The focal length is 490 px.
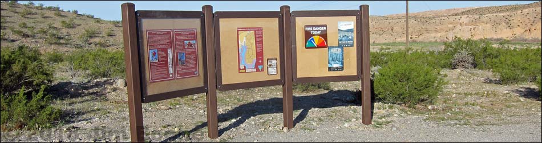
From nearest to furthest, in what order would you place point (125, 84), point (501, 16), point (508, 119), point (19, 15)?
point (508, 119), point (125, 84), point (19, 15), point (501, 16)

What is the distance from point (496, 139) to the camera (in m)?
6.82

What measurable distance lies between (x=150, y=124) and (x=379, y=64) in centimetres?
1442

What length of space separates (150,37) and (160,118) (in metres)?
3.18

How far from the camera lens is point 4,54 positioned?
10.2m

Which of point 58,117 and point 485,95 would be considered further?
point 485,95

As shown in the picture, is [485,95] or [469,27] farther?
[469,27]

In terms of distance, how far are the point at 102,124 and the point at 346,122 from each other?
166 inches

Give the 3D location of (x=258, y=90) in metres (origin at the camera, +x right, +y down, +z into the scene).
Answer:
(-0.35, 0.51, 13.49)

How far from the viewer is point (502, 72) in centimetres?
1464

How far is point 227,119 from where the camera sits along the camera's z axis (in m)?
9.07

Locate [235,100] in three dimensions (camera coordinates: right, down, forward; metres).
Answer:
(-0.83, 0.68, 11.62)

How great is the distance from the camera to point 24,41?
1268 inches

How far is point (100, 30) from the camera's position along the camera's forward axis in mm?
42438

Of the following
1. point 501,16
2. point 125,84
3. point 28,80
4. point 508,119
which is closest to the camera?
point 508,119

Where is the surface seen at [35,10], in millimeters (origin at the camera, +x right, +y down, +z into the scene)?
(-21538, -5561, 44906)

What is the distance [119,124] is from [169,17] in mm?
2918

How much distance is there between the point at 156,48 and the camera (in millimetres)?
6344

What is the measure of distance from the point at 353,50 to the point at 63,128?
16.2 ft

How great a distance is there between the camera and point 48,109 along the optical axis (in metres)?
8.08

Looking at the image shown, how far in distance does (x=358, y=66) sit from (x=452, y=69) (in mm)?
13470

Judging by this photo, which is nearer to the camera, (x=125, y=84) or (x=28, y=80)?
(x=28, y=80)

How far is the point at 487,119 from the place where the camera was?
8.95m
